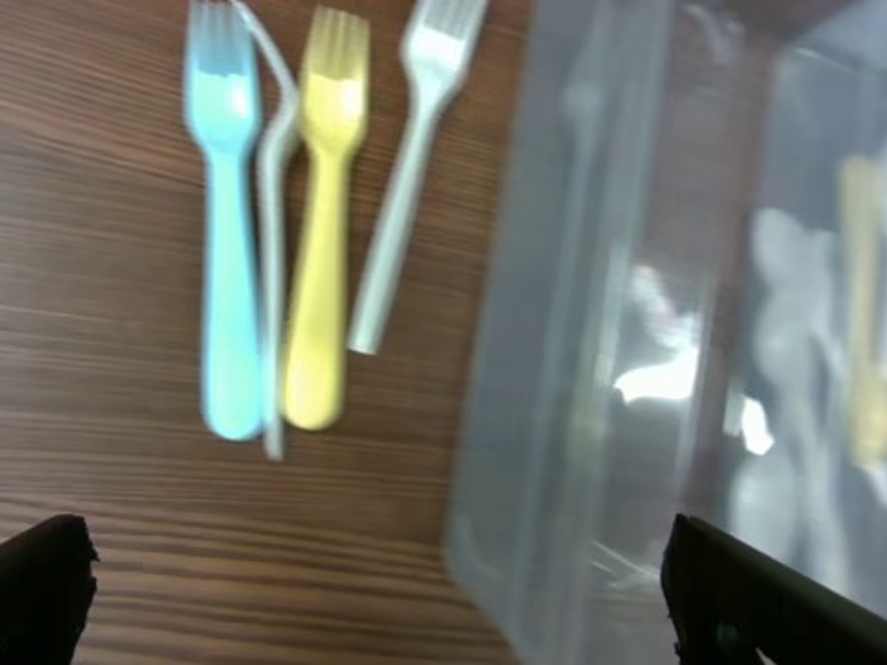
<question>After rotating the frame by 180°, which direction from the thin white fork at column 435, row 54, left or right, would you look to find the blue fork at column 220, row 102?</question>
<answer>right</answer>
<question>Were this image turned on its side clockwise, would the blue fork at column 220, row 102 be shown above or below the thin white fork at column 435, row 54?</question>
<answer>above</answer>
